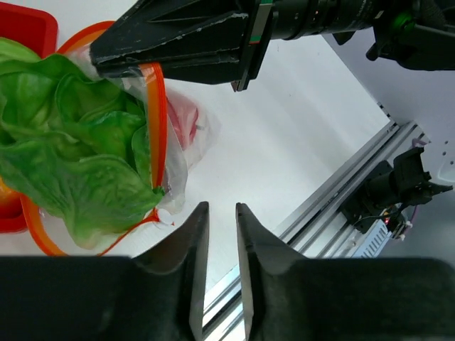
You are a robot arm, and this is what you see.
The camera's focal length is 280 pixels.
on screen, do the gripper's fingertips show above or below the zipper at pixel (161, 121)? The gripper's fingertips appear below the zipper at pixel (161, 121) in the image.
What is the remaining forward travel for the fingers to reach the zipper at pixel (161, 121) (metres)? Still 0.044 m.
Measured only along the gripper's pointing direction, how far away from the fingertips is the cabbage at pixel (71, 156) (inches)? About 1.2 in, forward only.
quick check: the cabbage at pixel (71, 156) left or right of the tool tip I'm going with left.
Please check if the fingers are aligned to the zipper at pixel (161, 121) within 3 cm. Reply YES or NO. NO
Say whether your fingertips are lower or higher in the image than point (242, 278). In the image, the fingertips appear higher than point (242, 278).
